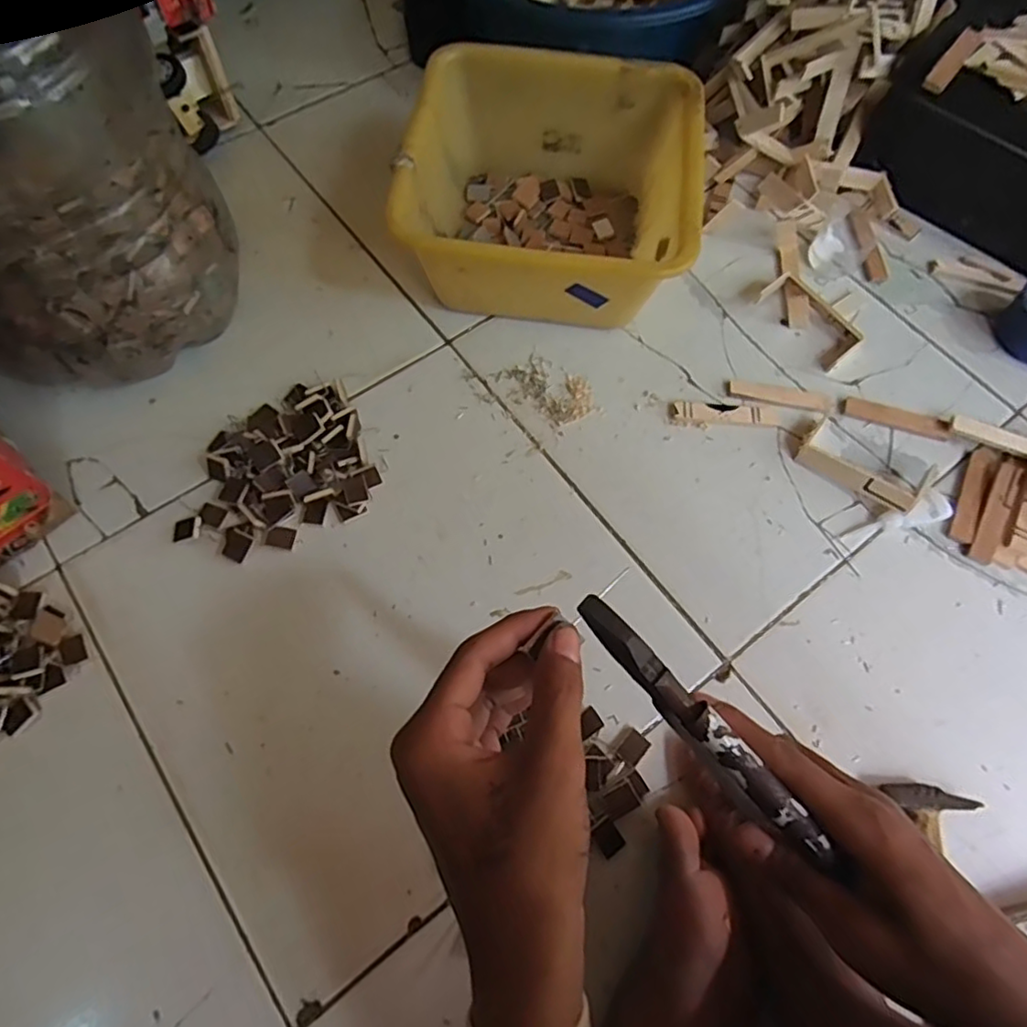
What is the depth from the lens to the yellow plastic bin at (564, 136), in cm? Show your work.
Opposite edges: (389, 184), (703, 184)
Real span across the line of sight ≈ 31.1 cm
Span in the image = 703 - 389 = 314 px
Focal length ≈ 620 px
Depth = focal length * real span / span in the image = 620 * 31.1 / 314 = 61.4 cm
